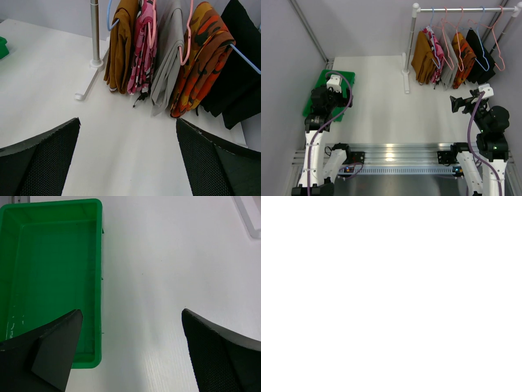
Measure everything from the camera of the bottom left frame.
The bin at x=52, y=264 has a depth from the camera of 0.425 m.
The surface at x=211, y=255 sits 0.415 m from the camera.
The surface at x=201, y=220 is at a depth of 0.437 m.
In this image, the depth of the surface at x=173, y=367 is roughly 0.363 m.
The estimated depth of the surface at x=47, y=210 from the camera is 0.412 m.
The estimated distance from the bin at x=52, y=264 to the surface at x=173, y=367 is 0.371 m.
Of the pair the surface at x=96, y=339 and the surface at x=113, y=217, the one farther out is the surface at x=113, y=217.
Seen from the camera, the surface at x=210, y=304 lies at a depth of 0.389 m.
